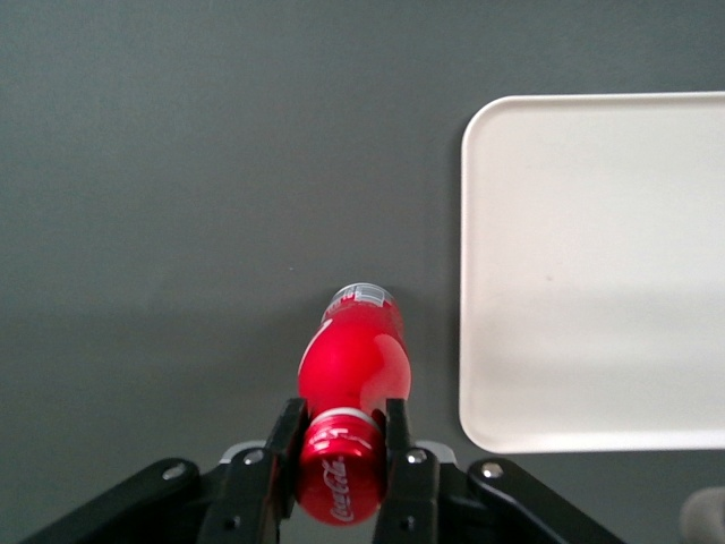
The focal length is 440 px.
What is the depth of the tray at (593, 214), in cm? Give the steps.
Real span ≈ 27.6 cm
Edge pixels: (592, 95), (592, 450)
Span in pixels = 450 - 95 = 355 px
Depth = focal length · real span / span in pixels = 440 · 27.6 / 355 = 34.2 cm
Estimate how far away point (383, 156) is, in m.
0.320
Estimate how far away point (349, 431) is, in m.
0.135
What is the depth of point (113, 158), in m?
0.321
